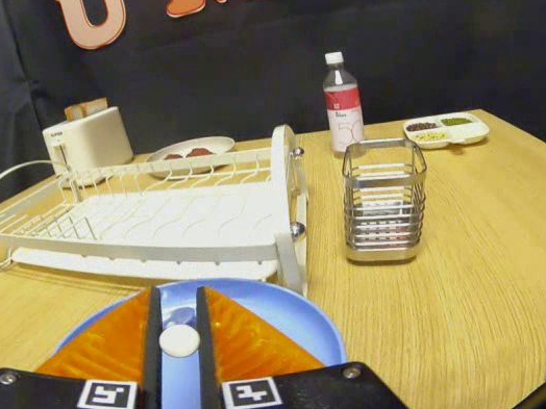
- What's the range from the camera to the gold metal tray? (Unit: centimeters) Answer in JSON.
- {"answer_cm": null}
- At which pixel can you see the bottle, and how far away, in centimeters? Answer in JSON.
- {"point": [342, 105], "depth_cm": 51.1}
- At which pixel can you see a divided snack tray, and how far away, in centimeters? Answer in JSON.
- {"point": [446, 129], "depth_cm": 53.5}
- Point to the white toaster, then give the depth in centimeters. Answer in JSON.
- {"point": [88, 138], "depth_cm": 60.7}
